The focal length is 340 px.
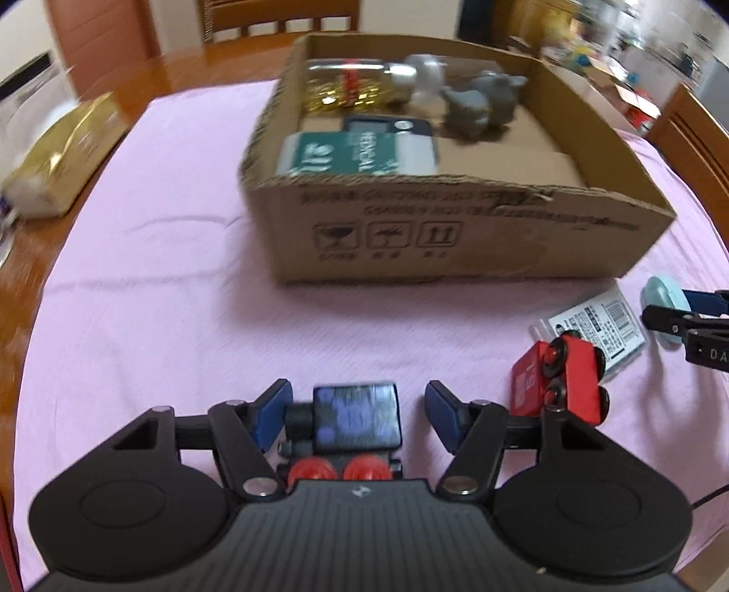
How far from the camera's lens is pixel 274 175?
0.16 m

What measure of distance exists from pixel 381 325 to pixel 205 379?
0.320ft

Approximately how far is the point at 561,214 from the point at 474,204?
0.160ft

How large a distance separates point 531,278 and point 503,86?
161 millimetres

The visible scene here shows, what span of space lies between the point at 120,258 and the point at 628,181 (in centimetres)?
37.0

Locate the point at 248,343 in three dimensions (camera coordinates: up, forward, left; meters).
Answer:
(-0.020, 0.172, 0.059)

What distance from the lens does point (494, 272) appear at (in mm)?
187

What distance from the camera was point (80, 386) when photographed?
15.1 centimetres

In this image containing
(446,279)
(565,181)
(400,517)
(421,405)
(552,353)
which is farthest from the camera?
(565,181)

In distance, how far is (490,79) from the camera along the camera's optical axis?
21.7cm

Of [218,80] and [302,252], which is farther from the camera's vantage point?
[218,80]

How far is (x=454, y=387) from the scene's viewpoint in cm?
16.6

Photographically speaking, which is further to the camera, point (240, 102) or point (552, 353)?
point (240, 102)

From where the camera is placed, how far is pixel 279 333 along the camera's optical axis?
17.6cm

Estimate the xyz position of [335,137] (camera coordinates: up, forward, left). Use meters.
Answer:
(0.092, 0.170, 0.014)

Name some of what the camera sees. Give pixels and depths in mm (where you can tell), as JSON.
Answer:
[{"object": "red toy train car", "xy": [569, 382], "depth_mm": 121}, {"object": "cardboard box", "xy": [455, 237], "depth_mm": 158}, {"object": "gold bag", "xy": [68, 150]}, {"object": "green-and-white pack", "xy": [356, 154], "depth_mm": 164}, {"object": "gold-filled bottle", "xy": [346, 86], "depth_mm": 233}]

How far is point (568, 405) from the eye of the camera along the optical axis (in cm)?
11.4

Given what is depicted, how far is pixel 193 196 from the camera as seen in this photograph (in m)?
0.22
